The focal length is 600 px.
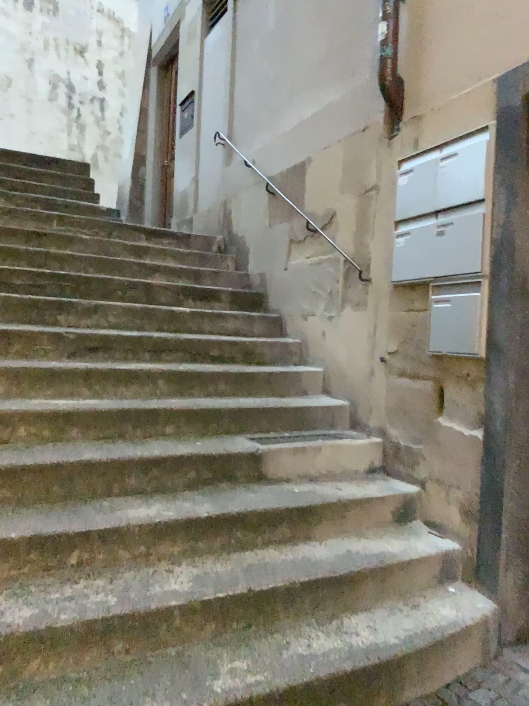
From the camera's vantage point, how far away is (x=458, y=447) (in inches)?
103

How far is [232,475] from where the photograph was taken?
266cm

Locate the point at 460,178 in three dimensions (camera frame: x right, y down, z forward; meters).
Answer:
(0.84, -0.75, 2.59)

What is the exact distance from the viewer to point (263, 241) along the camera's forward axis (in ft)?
14.7

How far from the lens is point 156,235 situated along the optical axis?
495 centimetres

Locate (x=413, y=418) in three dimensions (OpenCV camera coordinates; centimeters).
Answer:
(72, 32, 291)

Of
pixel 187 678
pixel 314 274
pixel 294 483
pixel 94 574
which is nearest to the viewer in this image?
pixel 187 678

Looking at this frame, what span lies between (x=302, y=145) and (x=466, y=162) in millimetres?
1658

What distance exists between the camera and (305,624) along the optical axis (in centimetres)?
209

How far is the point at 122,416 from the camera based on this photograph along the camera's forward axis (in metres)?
2.76

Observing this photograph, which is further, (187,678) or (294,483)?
(294,483)

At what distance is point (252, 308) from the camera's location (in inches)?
167

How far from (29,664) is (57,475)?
2.51 ft

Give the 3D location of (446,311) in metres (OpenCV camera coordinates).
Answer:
(0.81, -0.18, 2.68)

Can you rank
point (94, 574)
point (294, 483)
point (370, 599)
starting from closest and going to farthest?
point (94, 574) → point (370, 599) → point (294, 483)

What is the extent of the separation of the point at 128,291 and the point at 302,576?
2385 millimetres

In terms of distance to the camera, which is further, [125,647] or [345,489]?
[345,489]

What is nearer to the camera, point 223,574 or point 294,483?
point 223,574

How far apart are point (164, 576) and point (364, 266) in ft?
6.46

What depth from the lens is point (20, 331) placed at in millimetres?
3199

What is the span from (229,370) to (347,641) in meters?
1.69

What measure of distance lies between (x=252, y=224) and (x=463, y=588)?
10.1 feet

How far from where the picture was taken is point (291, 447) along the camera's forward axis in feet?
9.25
